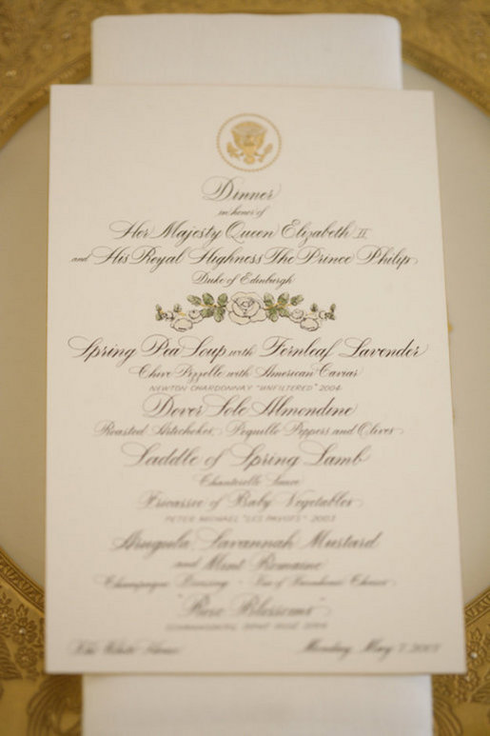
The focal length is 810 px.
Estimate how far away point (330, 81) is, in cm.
28.0
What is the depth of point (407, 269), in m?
0.273
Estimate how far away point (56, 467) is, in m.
0.262
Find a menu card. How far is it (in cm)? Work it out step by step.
Position in the image: (246, 382)
Edges: (232, 91), (265, 667)
Size in pixels = √((265 − 232)² + (667 − 91)²) = 577 px
Physical size ≈ 19.0 cm
Depth = focal length × physical size / size in pixels = 810 × 19.0 / 577 = 26.7 cm
